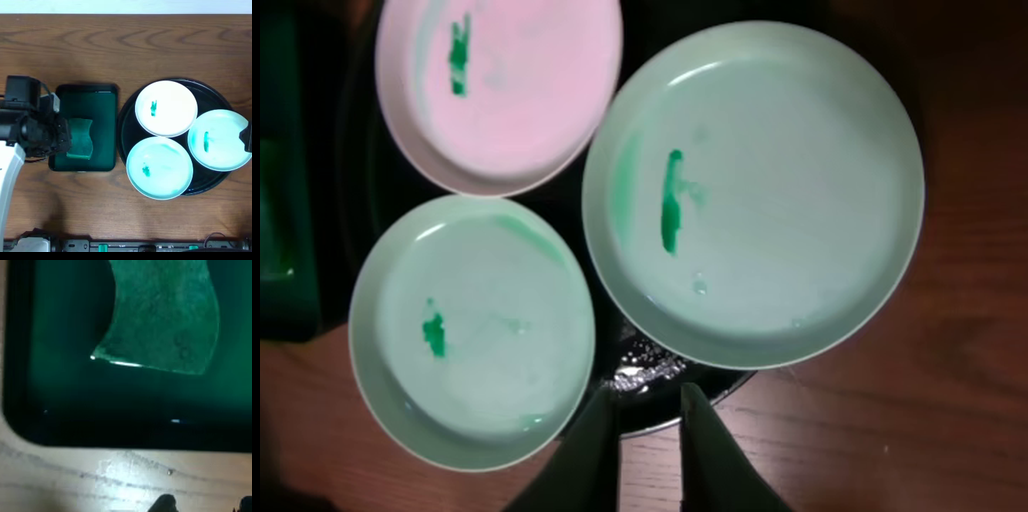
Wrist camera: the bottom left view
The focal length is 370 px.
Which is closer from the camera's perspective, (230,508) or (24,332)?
(24,332)

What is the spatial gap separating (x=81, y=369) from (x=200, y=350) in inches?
3.03

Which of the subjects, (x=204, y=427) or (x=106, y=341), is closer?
(x=106, y=341)

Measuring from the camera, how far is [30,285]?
228 millimetres

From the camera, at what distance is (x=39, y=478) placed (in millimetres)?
271

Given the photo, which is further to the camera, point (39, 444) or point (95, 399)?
point (95, 399)

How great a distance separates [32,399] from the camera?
0.821 feet

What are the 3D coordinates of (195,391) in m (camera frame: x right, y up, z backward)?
(0.049, -0.004, -0.256)

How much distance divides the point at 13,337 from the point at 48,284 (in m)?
0.04

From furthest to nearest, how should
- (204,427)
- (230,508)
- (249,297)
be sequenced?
(230,508) > (204,427) > (249,297)

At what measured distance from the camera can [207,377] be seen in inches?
9.99

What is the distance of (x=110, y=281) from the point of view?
0.764 ft

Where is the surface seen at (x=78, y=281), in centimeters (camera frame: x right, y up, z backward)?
(-2.7, 6.2, -23.2)

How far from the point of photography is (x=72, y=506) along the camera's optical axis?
279 millimetres

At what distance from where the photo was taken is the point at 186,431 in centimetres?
25.5

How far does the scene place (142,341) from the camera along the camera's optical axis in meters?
0.22

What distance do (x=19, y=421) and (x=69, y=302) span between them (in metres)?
0.07

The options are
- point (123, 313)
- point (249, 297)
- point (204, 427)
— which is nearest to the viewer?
point (123, 313)

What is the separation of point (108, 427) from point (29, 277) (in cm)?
10.2

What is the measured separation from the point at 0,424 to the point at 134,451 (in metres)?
0.09

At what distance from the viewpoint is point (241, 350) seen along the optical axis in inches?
9.80

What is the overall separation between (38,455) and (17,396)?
52 millimetres

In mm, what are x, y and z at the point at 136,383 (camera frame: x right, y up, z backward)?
(8, 2, -252)
